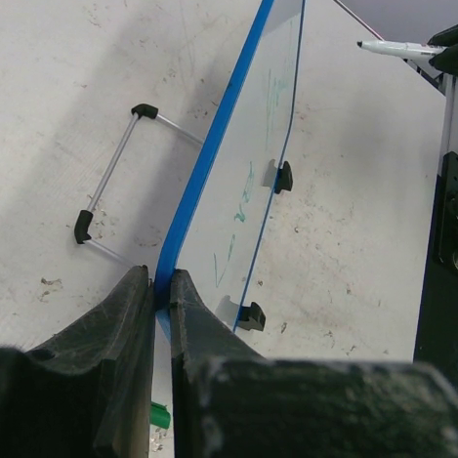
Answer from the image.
1. Would lining up on the white marker mean heading right?
A: No B: Yes
B
2. Determine if the end effector, advanced 40 centimetres along its pointing direction, would still be short of the white marker.
A: No B: Yes
A
